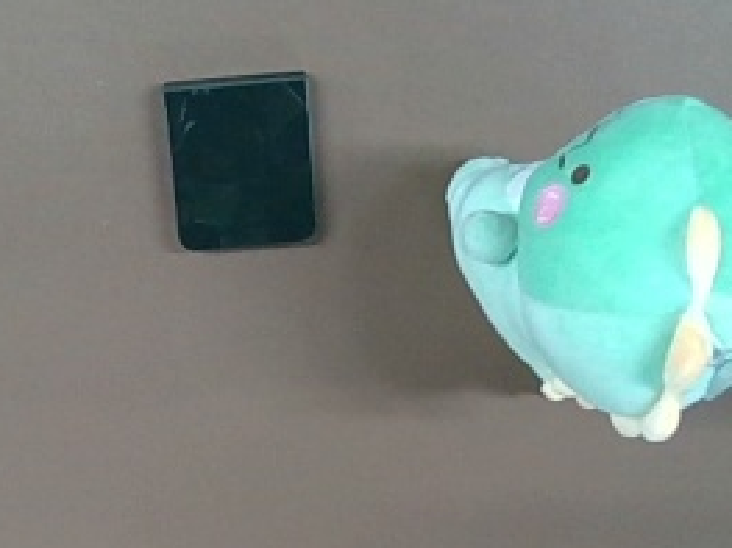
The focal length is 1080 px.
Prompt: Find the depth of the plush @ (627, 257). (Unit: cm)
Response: Looks like 38.6 centimeters.

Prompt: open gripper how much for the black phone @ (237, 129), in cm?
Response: About 7.3 centimeters.

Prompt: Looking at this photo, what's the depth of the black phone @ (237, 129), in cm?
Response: Close to 54.6 centimeters.

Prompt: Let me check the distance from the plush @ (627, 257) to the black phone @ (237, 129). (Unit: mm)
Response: The distance is about 231 millimeters.

